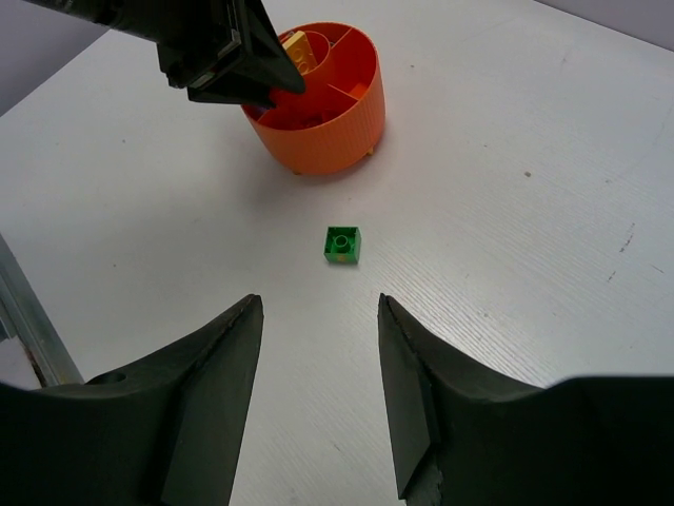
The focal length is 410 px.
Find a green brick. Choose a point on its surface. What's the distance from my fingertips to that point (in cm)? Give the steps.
Where the fingertips would meet: at (319, 305), depth: about 14.9 cm
Green brick: at (342, 246), depth: about 41.3 cm
Forward = object depth - fingertip depth = 41.3 - 14.9 = 26.4 cm
Right of the fingertips: about 1.2 cm
Down from the fingertips: about -3.0 cm
Distance = sqrt(forward^2 + right^2 + down^2) = sqrt(26.4^2 + 1.2^2 + (-3.0)^2) = 26.6 cm
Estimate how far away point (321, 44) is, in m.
0.406
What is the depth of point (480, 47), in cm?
50.6
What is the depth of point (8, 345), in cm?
47.8
